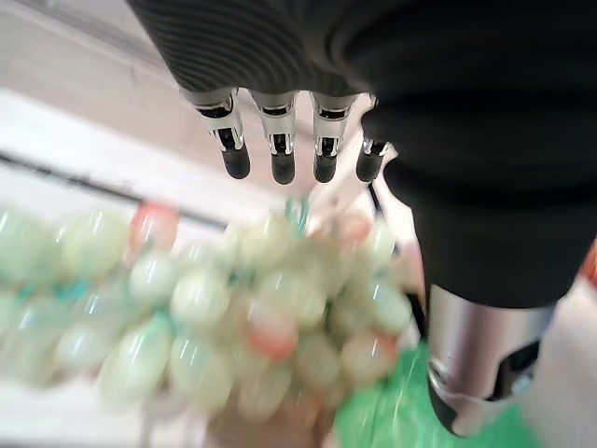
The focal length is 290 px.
Need to know the nearer one: the point at 65,178 or the point at 325,173. the point at 325,173
Can you tell how far the point at 130,370 is from the camera (cm)? 10.3 cm
distance camera the point at 381,301
(in cm) 14.5 cm
At what distance from the camera does the point at 158,427 appear (cm)? 13.9 cm
Along the viewing direction, how far away is the point at 337,125 (cm)? 13.6 cm
Find the distance between the point at 344,416 and the camera. (in cm) 14.0 cm
